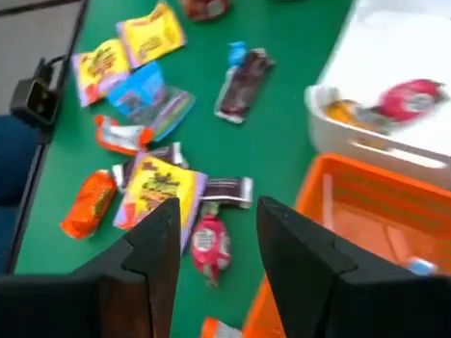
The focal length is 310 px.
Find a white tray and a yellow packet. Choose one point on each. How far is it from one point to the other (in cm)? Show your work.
White tray: pixel (417, 34), depth ≈ 30.2 cm
Yellow packet: pixel (152, 36), depth ≈ 39.0 cm
Offset across the image ≈ 26.9 cm
Depth offset = 39.0 - 30.2 = 8.8 cm
Total distance = sqrt(offset across the image^2 + depth offset^2) = sqrt(26.9^2 + 8.8^2) = 28.3 cm
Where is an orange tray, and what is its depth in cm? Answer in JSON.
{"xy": [407, 219], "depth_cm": 23.9}
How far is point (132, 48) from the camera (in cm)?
39.4
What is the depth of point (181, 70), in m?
0.375
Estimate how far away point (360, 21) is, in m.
0.321
